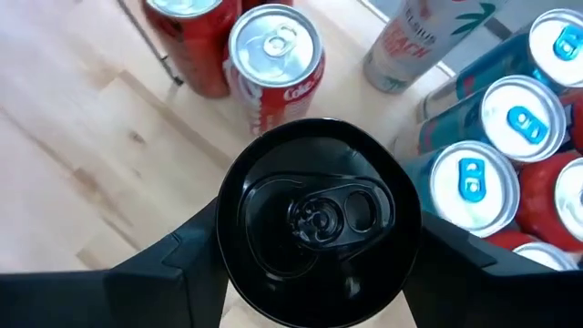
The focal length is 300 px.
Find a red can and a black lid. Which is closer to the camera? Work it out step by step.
Red can: at (274, 63), depth ~ 17.4 cm
Black lid: at (319, 212), depth ~ 7.9 cm
Comparison: 7.9 < 17.4
Answer: black lid
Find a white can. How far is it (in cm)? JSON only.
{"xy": [434, 23], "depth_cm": 20.1}
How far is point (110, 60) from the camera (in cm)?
33.9
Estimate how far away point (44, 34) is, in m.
0.338
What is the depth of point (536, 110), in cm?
17.2
